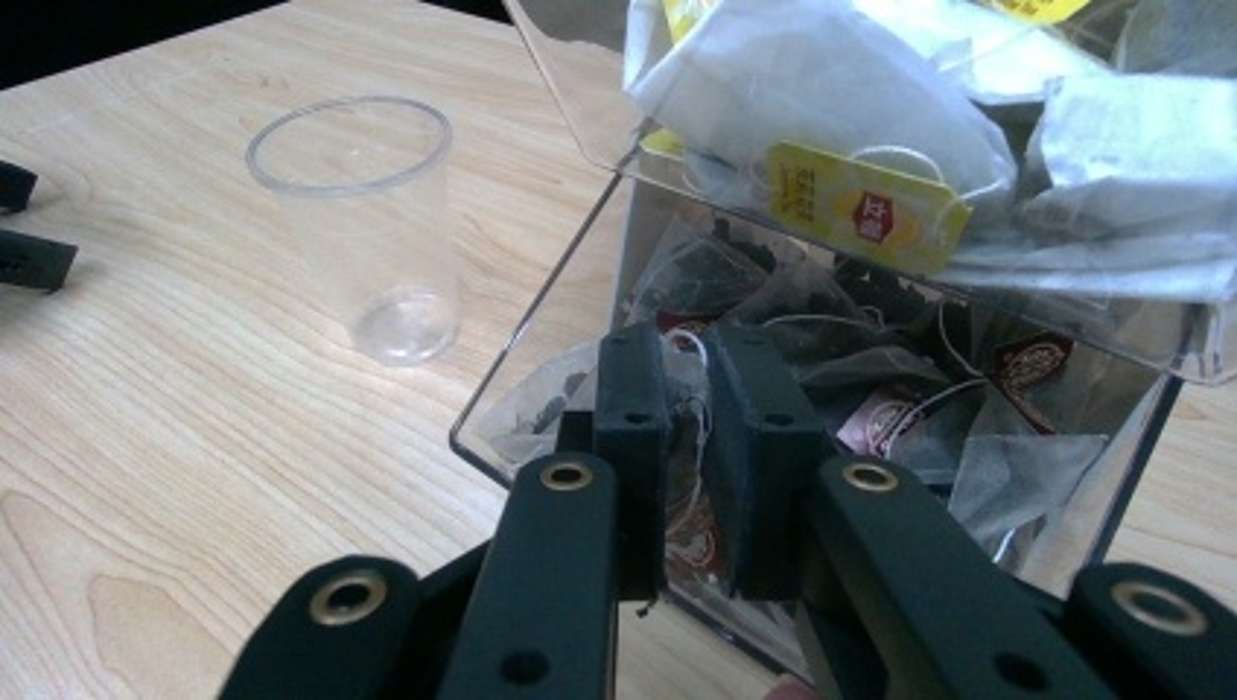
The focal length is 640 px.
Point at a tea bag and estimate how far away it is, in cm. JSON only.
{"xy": [789, 71], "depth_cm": 8.8}
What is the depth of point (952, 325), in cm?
16.1
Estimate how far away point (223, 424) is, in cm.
25.1
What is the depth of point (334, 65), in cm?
49.8
